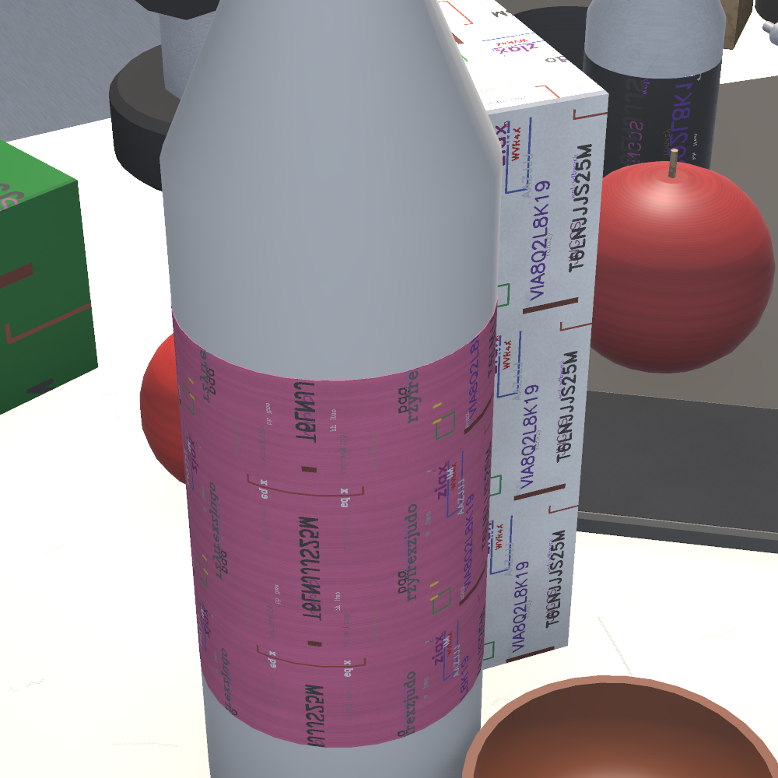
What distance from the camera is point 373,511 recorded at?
398 millimetres

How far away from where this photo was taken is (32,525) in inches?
22.76

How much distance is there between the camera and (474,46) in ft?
1.479

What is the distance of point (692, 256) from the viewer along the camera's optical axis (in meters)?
0.601

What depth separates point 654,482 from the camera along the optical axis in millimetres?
579

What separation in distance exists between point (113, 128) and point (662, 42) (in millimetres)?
263

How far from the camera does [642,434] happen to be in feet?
1.975

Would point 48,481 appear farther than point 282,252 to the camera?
Yes

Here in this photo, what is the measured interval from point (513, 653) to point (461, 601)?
0.308ft

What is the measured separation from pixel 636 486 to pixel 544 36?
1.061 ft

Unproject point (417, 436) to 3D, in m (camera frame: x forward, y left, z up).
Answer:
(0.392, -0.006, -0.011)

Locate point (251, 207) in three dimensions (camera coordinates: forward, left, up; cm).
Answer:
(36.0, 2.8, 3.7)

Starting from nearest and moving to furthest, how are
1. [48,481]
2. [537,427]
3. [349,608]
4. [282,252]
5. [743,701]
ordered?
[282,252]
[349,608]
[537,427]
[743,701]
[48,481]

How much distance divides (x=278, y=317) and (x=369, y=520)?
0.057 m

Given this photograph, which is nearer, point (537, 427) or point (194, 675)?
point (537, 427)

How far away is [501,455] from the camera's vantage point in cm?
47.7

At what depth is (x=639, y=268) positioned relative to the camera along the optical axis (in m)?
0.604

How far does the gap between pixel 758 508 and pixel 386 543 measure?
7.96 inches

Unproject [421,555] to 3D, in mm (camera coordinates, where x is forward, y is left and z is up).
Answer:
(412, -8, -39)

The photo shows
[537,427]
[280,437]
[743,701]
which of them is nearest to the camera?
[280,437]

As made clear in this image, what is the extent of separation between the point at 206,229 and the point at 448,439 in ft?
0.247

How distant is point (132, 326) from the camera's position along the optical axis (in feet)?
2.239

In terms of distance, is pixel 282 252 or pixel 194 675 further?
pixel 194 675
